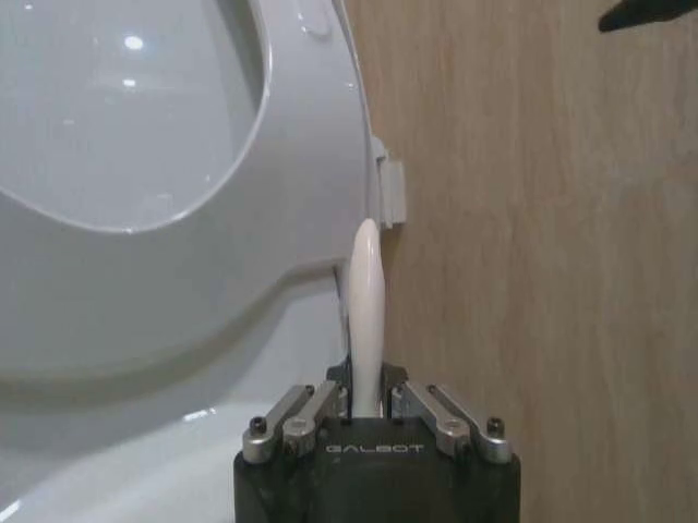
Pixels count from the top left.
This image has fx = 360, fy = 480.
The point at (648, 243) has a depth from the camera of 42 centimetres.
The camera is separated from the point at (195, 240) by 23 centimetres.
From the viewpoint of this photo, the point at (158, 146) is 27 centimetres away.
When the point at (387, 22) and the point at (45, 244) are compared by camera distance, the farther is the point at (387, 22).
